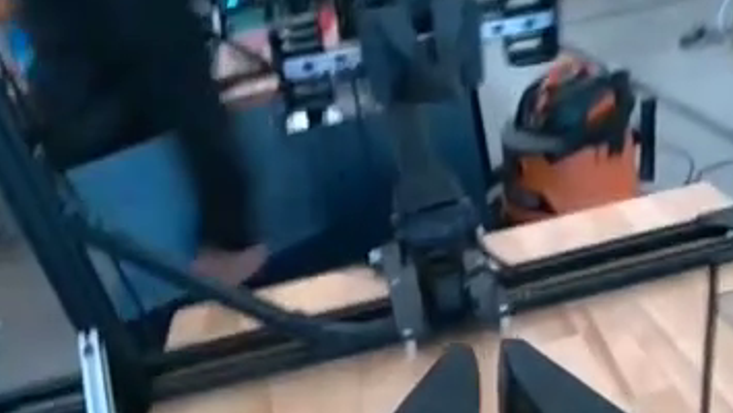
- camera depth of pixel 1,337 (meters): 2.78
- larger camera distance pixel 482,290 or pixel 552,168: pixel 552,168
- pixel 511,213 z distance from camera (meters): 2.43
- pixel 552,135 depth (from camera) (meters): 2.24
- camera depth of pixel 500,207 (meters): 2.46
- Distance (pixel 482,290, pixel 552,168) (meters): 1.57
